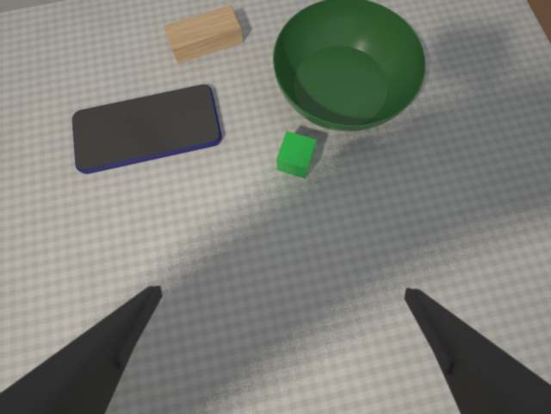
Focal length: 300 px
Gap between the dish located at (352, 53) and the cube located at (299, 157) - 0.5 in
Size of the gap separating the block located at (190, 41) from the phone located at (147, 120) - 1.4 in
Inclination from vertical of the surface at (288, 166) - 1 degree
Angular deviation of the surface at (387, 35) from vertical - 28 degrees
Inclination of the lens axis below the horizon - 76 degrees
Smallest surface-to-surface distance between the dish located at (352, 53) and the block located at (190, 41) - 2.1 in
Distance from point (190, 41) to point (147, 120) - 3.7 in
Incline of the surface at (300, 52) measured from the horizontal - 51 degrees
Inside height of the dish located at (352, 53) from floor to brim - 1.5 in
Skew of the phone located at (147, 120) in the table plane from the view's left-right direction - 13 degrees
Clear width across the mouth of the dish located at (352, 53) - 5.4 in
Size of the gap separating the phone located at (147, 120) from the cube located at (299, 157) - 2.5 in
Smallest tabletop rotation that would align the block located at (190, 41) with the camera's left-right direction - 21 degrees
